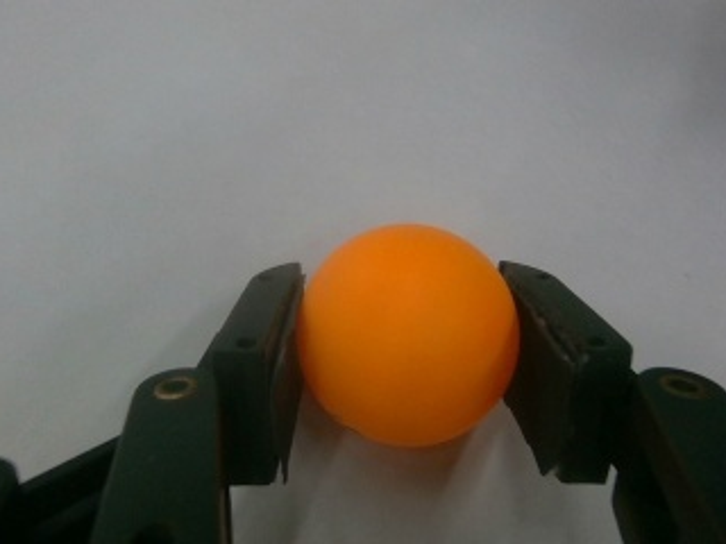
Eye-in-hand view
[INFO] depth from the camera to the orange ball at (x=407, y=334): 0.071 m.
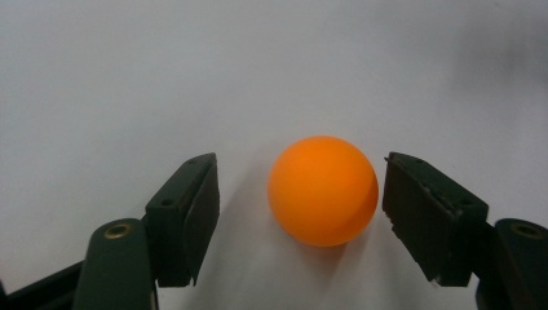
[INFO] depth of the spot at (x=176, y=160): 0.131 m.
